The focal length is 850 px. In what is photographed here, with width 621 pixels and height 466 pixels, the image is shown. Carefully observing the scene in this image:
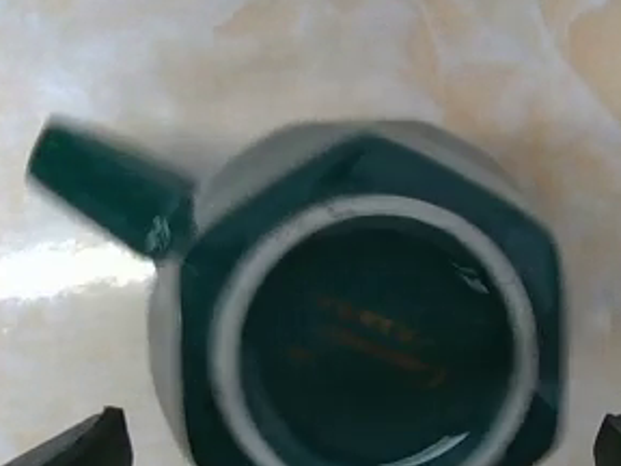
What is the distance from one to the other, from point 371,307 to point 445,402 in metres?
0.018

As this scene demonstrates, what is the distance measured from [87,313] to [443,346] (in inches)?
5.37

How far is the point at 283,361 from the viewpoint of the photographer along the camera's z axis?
123 mm

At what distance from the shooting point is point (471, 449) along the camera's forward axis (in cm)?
12.2

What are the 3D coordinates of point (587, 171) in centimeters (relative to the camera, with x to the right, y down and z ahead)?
(7.7, -1.7, 23.2)

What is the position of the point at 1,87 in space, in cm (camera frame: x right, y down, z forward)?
(-8.1, -3.8, 23.4)

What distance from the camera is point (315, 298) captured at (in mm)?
123

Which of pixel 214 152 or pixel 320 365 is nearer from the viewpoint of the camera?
pixel 320 365

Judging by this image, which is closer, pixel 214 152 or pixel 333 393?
pixel 333 393

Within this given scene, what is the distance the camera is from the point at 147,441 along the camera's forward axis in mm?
234

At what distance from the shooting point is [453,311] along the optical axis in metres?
0.124

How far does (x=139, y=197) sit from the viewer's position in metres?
0.149

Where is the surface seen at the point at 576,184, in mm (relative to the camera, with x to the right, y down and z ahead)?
(74, -13, 232)

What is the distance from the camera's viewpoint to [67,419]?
0.768ft

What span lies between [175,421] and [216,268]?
0.079ft

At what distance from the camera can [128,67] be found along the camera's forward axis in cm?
23.4

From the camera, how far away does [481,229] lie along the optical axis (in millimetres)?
122

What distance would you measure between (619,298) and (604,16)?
0.256ft

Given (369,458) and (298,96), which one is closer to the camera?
(369,458)

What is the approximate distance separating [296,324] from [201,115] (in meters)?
0.122

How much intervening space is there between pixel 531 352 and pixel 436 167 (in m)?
0.031
